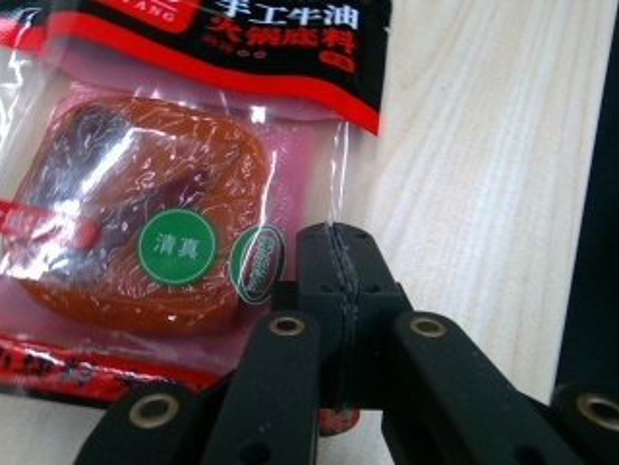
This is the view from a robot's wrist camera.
The 3D distance between pixel column 134, row 35 and the red-and-black sauce packet @ column 153, row 194 comes to 2 inches.
The red-and-black sauce packet @ column 153, row 194 lies at roughly 4 inches from the camera.
For pixel column 134, row 35 versus pixel column 530, row 148, closer to the camera is pixel column 134, row 35.
Looking through the camera, pixel column 124, row 371 is about 3 inches away.
